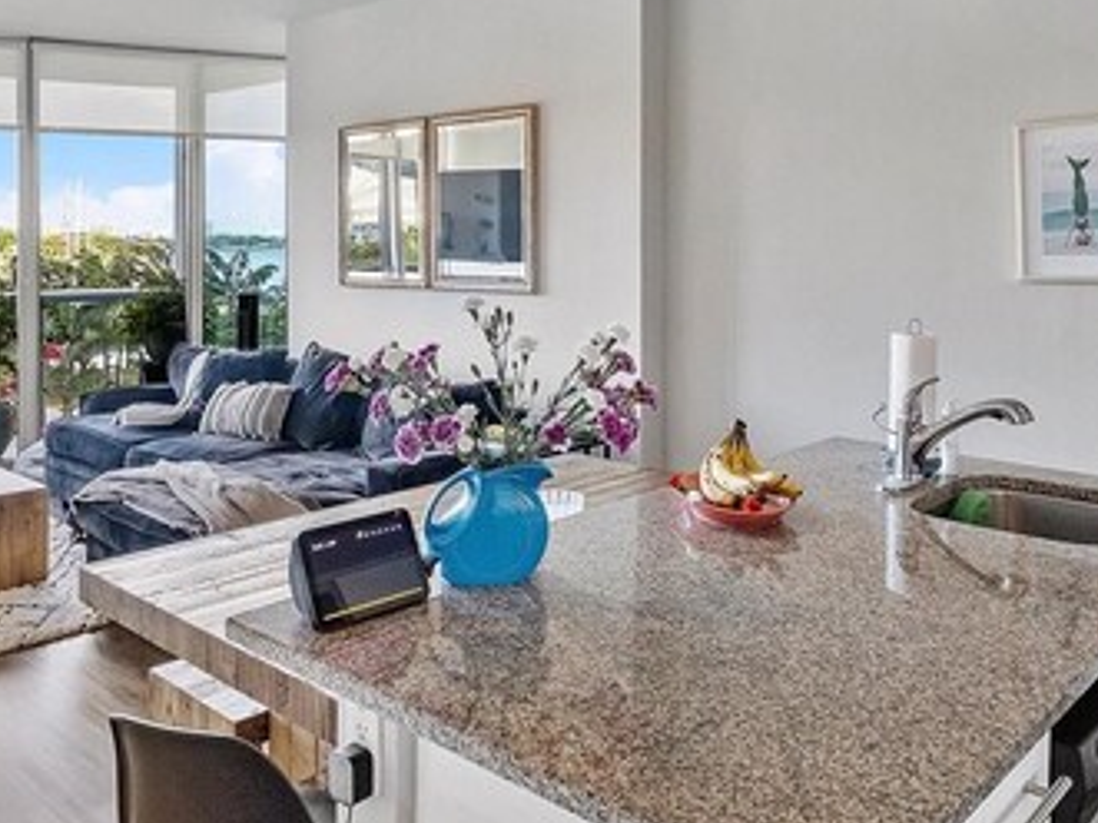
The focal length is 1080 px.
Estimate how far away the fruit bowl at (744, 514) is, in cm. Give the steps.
Endpoints: (686, 505), (790, 510)
Physical size ~ 18.1 cm
Size in pixels = sqrt((790 - 686)**2 + (510 - 505)**2) = 104 px
Distance = focal length * physical size / size in pixels = 1080 * 18.1 / 104 = 188.0 cm
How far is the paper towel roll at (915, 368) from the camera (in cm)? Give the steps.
Endpoints: (914, 319), (909, 420)
Physical size ~ 20.5 cm
Size in pixels = sqrt((914 - 909)**2 + (420 - 319)**2) = 101 px
Distance = focal length * physical size / size in pixels = 1080 * 20.5 / 101 = 219.2 cm
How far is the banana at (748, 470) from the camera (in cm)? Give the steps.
Endpoints: (732, 422), (796, 498)
Physical size ~ 17.8 cm
Size in pixels = sqrt((796 - 732)**2 + (498 - 422)**2) = 99 px
Distance = focal length * physical size / size in pixels = 1080 * 17.8 / 99 = 194.2 cm
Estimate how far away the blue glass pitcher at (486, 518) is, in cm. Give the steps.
Endpoints: (421, 525), (550, 525)
Physical size ~ 18.4 cm
Size in pixels = 550 - 421 = 129 px
Distance = focal length * physical size / size in pixels = 1080 * 18.4 / 129 = 154.0 cm
